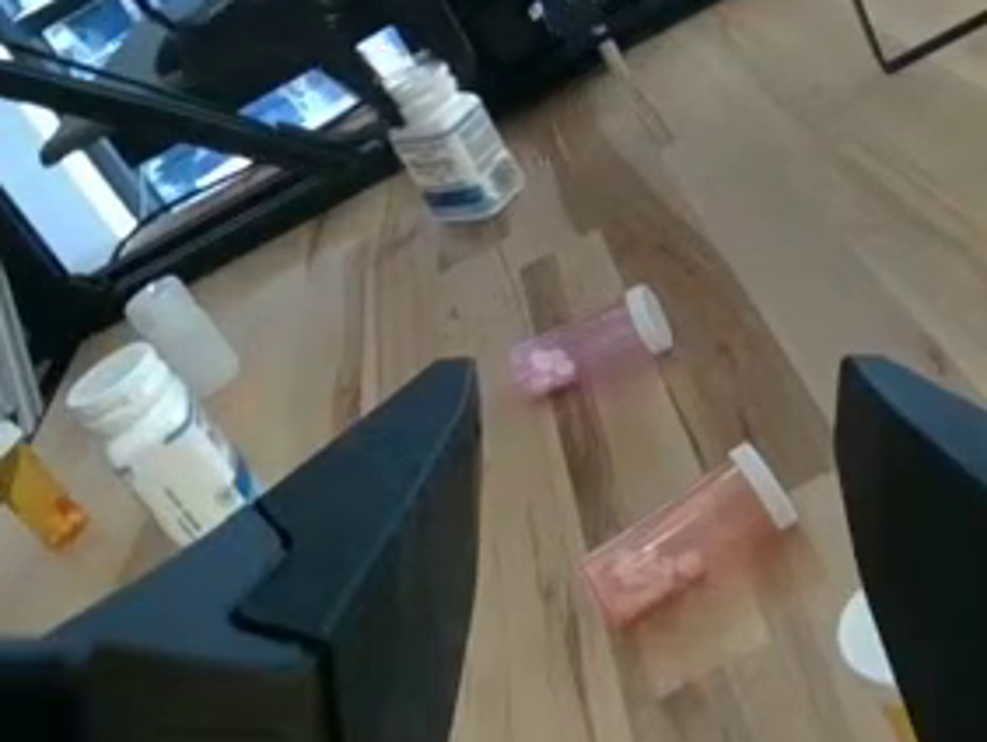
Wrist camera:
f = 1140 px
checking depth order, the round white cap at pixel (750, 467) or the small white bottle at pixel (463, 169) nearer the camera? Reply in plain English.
That would be the round white cap.
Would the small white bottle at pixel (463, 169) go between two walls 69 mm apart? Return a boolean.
true
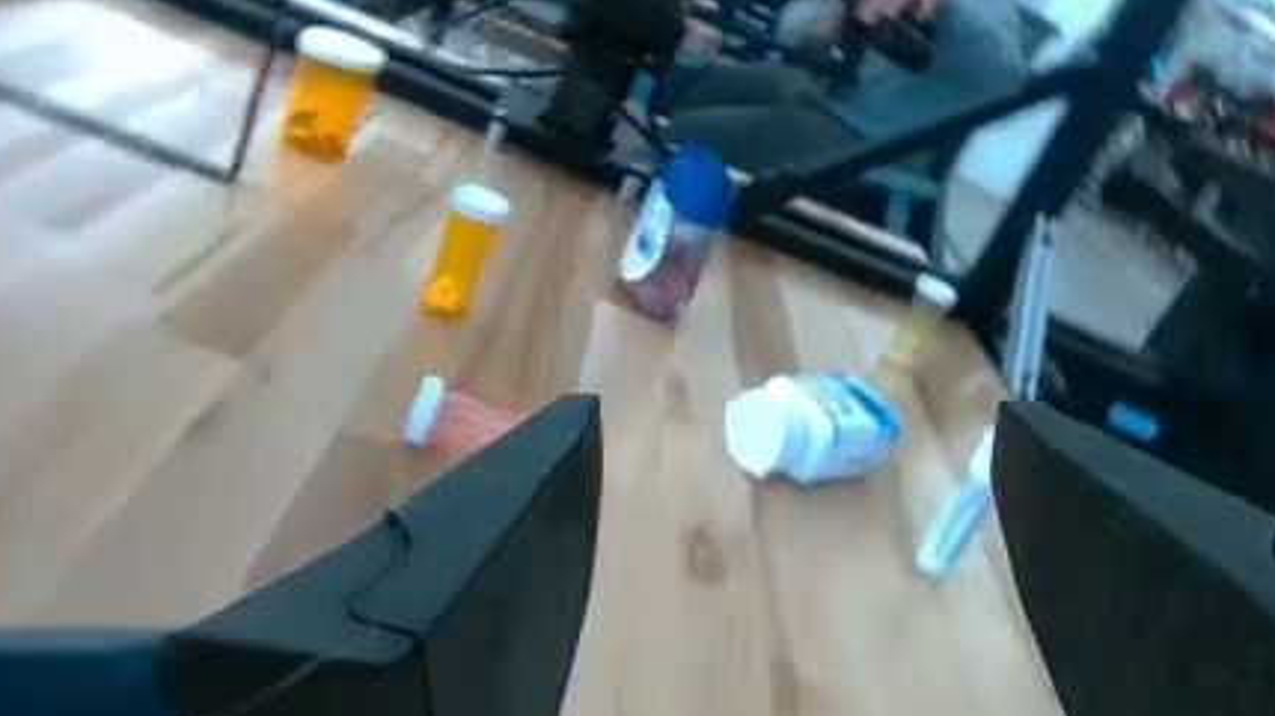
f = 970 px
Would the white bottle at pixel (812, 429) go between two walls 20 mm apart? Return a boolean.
false
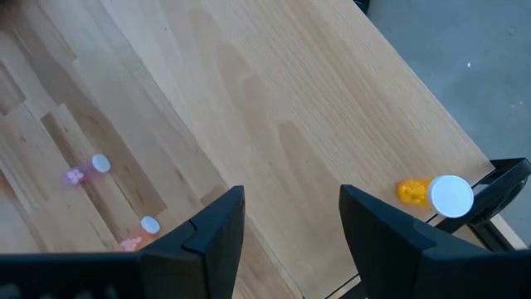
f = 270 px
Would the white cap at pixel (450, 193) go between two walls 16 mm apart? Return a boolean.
false
